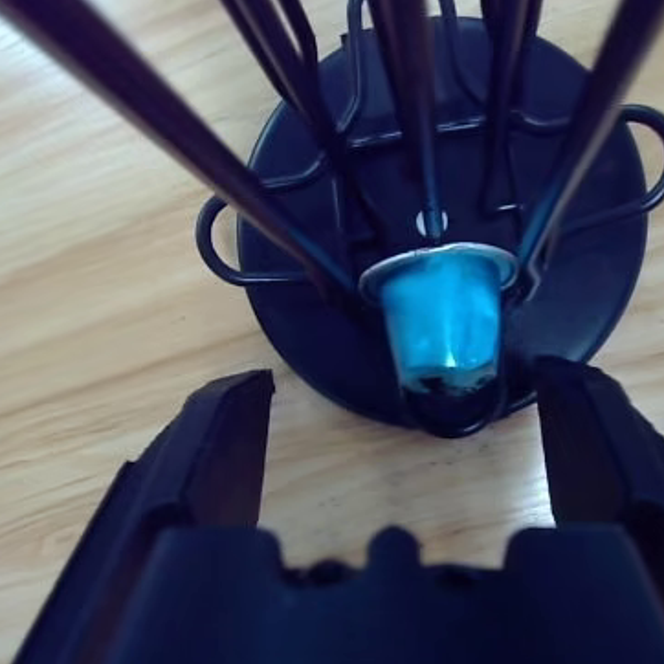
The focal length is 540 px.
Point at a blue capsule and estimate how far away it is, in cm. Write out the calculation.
Location: (439, 325)
Edges: (430, 393), (439, 247)
Apparent size = √((439 - 430)² + (393 - 247)²) = 146 px
Actual size ≈ 3.0 cm
Depth = focal length × actual size / apparent size = 540 × 3.0 / 146 = 11.1 cm
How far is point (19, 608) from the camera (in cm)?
17.2
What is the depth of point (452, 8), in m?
0.14
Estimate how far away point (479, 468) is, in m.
0.15
